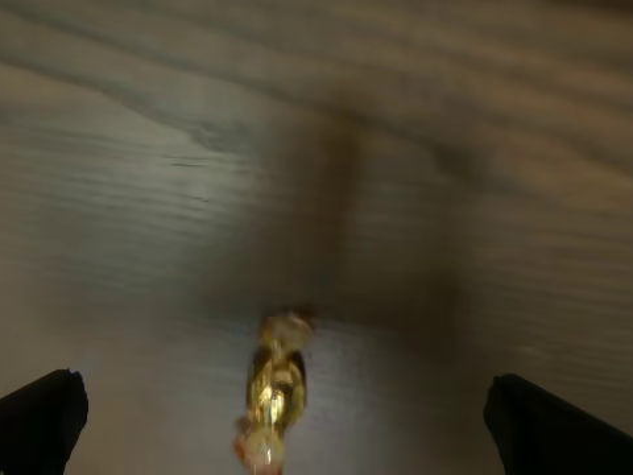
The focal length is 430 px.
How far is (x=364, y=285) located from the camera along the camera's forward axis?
152 mm

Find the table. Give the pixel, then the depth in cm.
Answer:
(70, 158), 14.1 cm

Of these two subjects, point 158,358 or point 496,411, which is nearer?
point 496,411

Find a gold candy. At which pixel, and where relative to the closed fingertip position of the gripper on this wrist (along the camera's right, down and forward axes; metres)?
(277,384), offset (-0.007, 0.018, 0.045)

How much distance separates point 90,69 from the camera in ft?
0.448

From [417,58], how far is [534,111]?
0.042 meters

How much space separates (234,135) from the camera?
14.2 cm

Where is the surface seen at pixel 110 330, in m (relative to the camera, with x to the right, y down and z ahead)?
(-0.074, 0.034, 0.151)

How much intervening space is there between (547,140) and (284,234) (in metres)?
0.093

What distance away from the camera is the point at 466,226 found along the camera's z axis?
15.0 cm

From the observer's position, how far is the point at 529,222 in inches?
5.93

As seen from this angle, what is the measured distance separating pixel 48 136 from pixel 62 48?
2.9 centimetres

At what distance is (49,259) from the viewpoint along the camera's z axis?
0.478ft

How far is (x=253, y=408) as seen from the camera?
147 mm

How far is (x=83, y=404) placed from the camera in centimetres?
9.6

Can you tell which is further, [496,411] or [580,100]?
[580,100]

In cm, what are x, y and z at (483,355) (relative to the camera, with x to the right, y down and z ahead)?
(5.9, 4.2, 15.8)

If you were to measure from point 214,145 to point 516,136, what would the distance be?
100mm

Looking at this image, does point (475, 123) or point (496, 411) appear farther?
point (475, 123)
